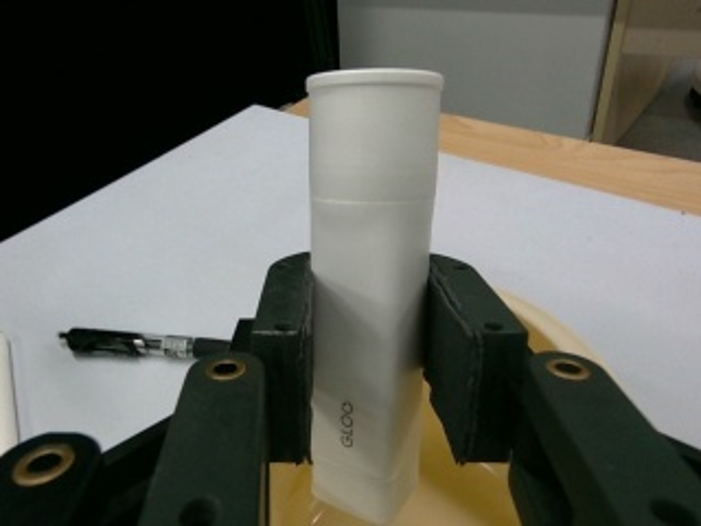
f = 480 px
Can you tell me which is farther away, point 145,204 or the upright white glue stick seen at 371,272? point 145,204
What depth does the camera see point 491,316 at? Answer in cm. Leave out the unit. 7.7
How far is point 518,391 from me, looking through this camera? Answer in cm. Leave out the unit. 7.4
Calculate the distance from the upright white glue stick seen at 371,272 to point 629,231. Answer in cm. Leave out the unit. 25.0
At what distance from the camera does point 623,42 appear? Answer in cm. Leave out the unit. 117.8
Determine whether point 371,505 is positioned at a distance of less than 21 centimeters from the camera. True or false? True
